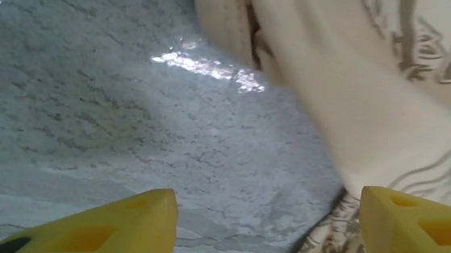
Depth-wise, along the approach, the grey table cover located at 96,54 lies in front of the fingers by 0.7 centimetres.
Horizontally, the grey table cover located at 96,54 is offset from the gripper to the left.
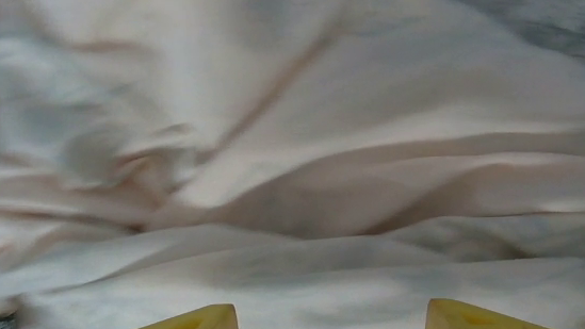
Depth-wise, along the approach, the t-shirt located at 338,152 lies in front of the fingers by 7.6 centimetres.
